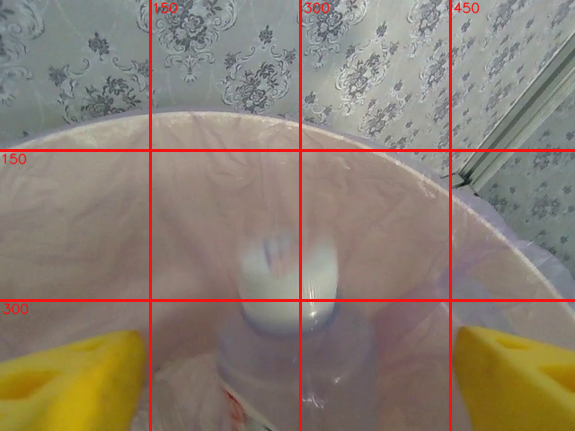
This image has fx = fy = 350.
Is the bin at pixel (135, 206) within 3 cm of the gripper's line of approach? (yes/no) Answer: no
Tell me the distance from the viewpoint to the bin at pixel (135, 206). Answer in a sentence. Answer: The depth is 18.4 cm.
